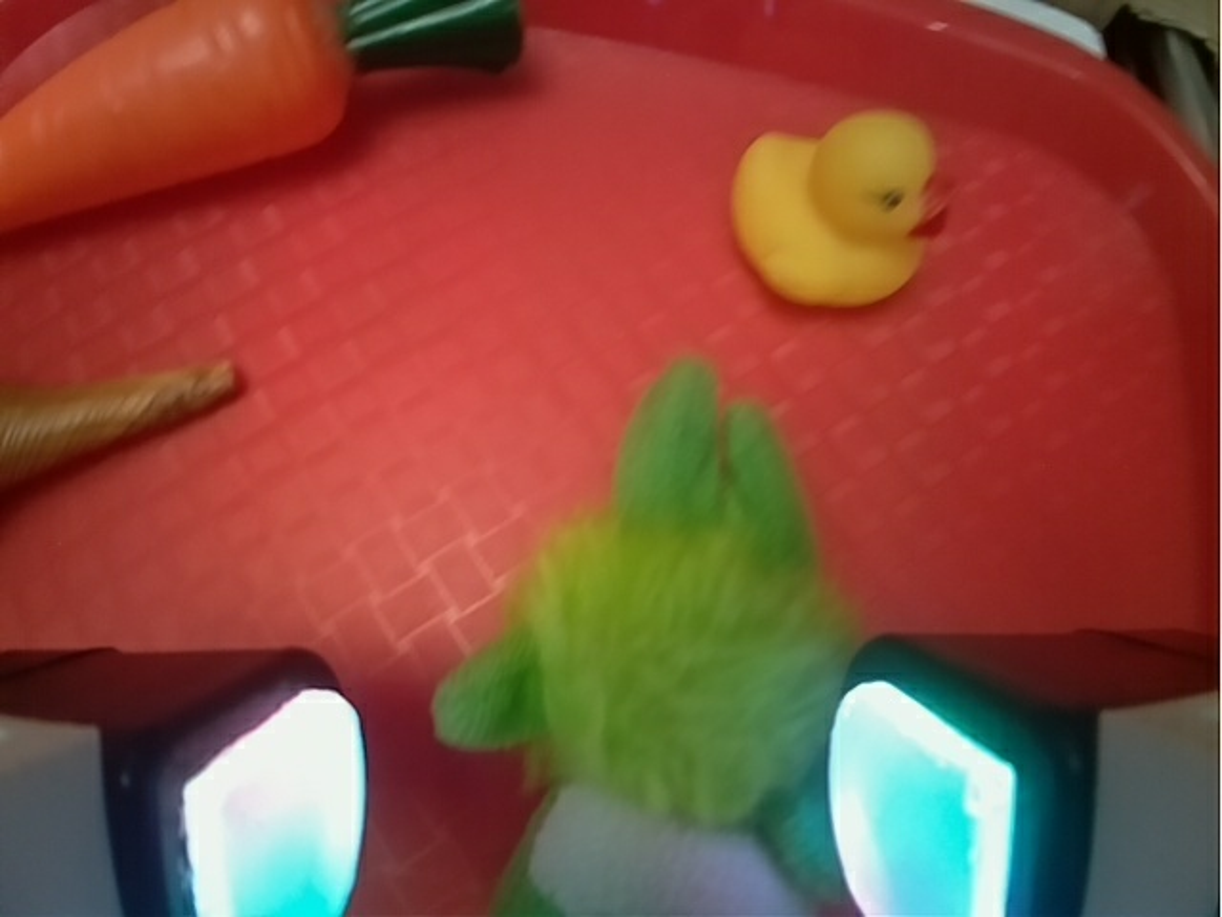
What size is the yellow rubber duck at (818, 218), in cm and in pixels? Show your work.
Real size ~ 3.1 cm
Edge pixels: (738, 237), (941, 190)
Size in the image = sqrt((941 - 738)**2 + (237 - 190)**2) = 208 px
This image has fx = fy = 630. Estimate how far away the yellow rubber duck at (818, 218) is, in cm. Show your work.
Depth = focal length * real size / size in the image = 630 * 3.1 / 208 = 9.4 cm
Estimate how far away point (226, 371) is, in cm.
9.8
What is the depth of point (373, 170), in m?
0.113
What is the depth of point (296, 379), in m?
0.101
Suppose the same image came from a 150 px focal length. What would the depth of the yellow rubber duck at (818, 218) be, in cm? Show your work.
Depth = focal length * real size / size in the image = 150 * 3.1 / 208 = 2.2 cm
